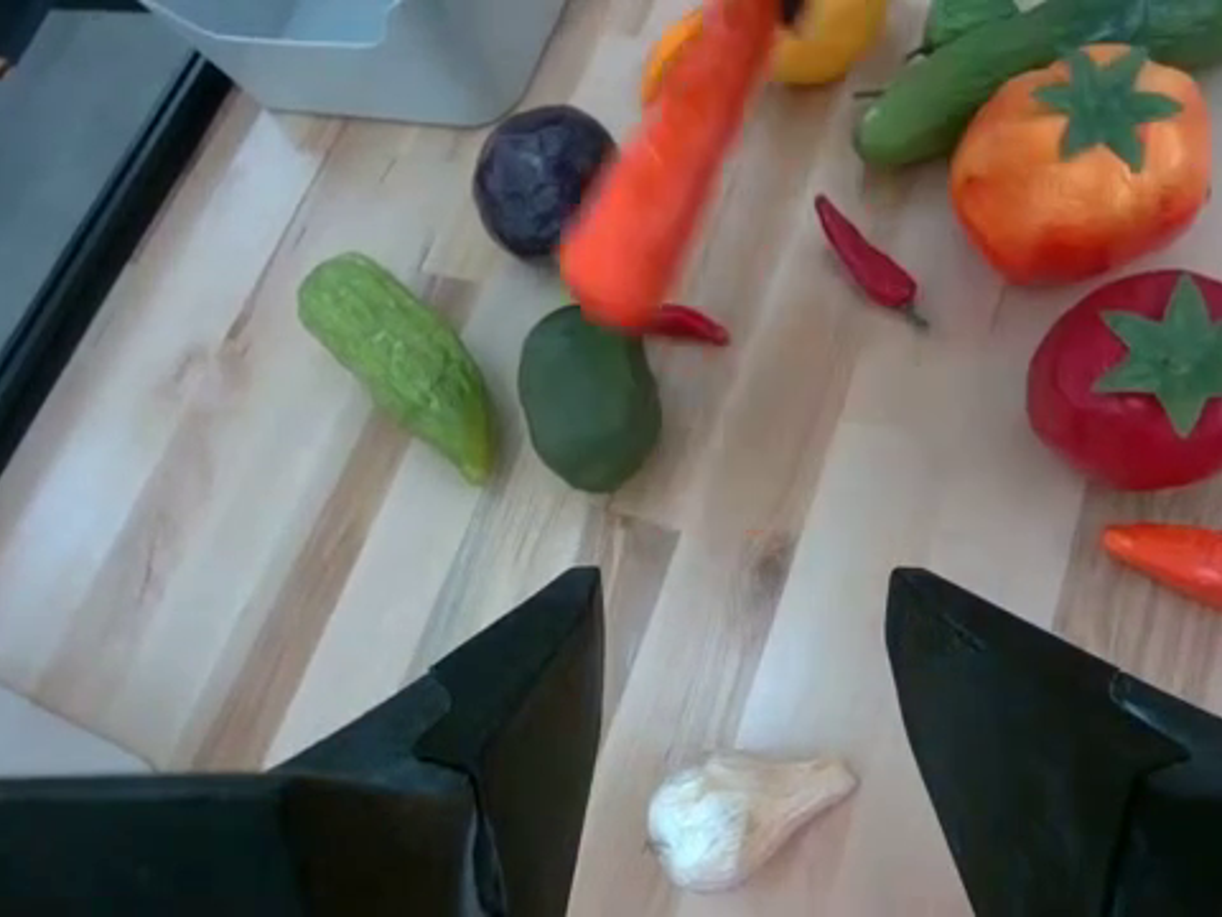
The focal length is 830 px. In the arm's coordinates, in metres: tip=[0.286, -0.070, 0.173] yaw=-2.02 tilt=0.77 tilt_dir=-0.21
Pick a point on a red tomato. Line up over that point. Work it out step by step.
Red tomato: pixel (1106, 429)
Where the gripper would land: (824, 733)
Offset right in the picture ≈ 0.090 m
Offset up in the picture ≈ 0.079 m
Picture right, in the arm's axes = (cos(yaw), sin(yaw)) = (cos(-2.02), sin(-2.02)) = (-0.434, -0.901)
Picture up, in the arm's axes = (-sin(yaw), cos(yaw)) = (0.901, -0.434)
Move = offset right × picture right + offset up × picture up = 0.090 × (-0.434, -0.901) + 0.079 × (0.901, -0.434) = (0.032, -0.115) m
New position = tip + move = (0.286, -0.070) + (0.032, -0.115) = (0.318, -0.185) m
Distance to move = √(0.032² + (-0.115)²) = 0.119 m
Lined up to begin with (within 0.02 m)? 0.119 ≥ 0.02, so no
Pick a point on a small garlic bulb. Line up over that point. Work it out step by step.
Small garlic bulb: pixel (731, 803)
Where the gripper would land: (824, 733)
Offset right in the picture ≈ -0.026 m
Offset up in the picture ≈ -0.022 m
Picture right, in the arm's axes = (cos(yaw), sin(yaw)) = (cos(-2.02), sin(-2.02)) = (-0.434, -0.901)
Picture up, in the arm's axes = (-sin(yaw), cos(yaw)) = (0.901, -0.434)
Move = offset right × picture right + offset up × picture up = -0.026 × (-0.434, -0.901) + (-0.022) × (0.901, -0.434) = (-0.009, 0.033) m
New position = tip + move = (0.286, -0.070) + (-0.009, 0.033) = (0.277, -0.037) m
Distance to move = √((-0.009)² + 0.033²) = 0.034 m
Lined up to begin with (within 0.02 m)? 0.034 ≥ 0.02, so no
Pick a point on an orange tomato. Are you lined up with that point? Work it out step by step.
Orange tomato: pixel (1065, 212)
Where the gripper would land: (824, 733)
Offset right in the picture ≈ 0.091 m
Offset up in the picture ≈ 0.154 m
Picture right, in the arm's axes = (cos(yaw), sin(yaw)) = (cos(-2.02), sin(-2.02)) = (-0.434, -0.901)
Picture up, in the arm's axes = (-sin(yaw), cos(yaw)) = (0.901, -0.434)
Move = offset right × picture right + offset up × picture up = 0.091 × (-0.434, -0.901) + 0.154 × (0.901, -0.434) = (0.099, -0.149) m
New position = tip + move = (0.286, -0.070) + (0.099, -0.149) = (0.385, -0.219) m
Distance to move = √(0.099² + (-0.149)²) = 0.179 m
Lined up (within 0.02 m)? 0.179 ≥ 0.02, so no
